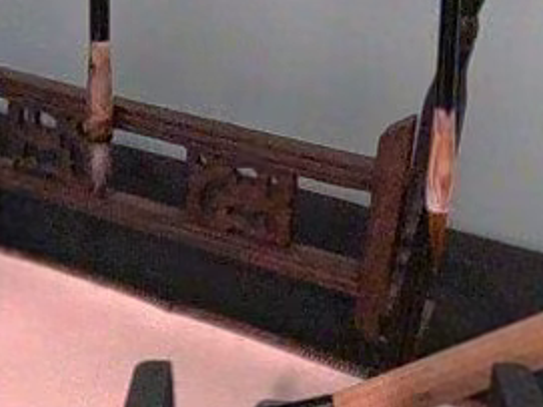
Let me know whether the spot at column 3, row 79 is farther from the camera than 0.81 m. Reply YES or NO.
NO
